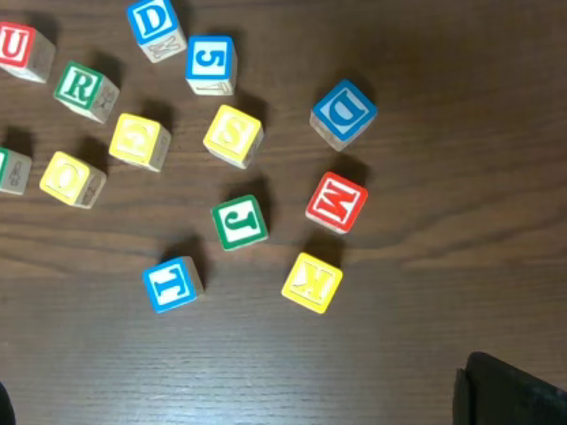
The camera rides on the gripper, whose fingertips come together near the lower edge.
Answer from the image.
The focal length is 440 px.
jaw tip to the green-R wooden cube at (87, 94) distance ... 11 inches
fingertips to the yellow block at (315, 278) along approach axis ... 7 inches
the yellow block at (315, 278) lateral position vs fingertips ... Right: 2 inches
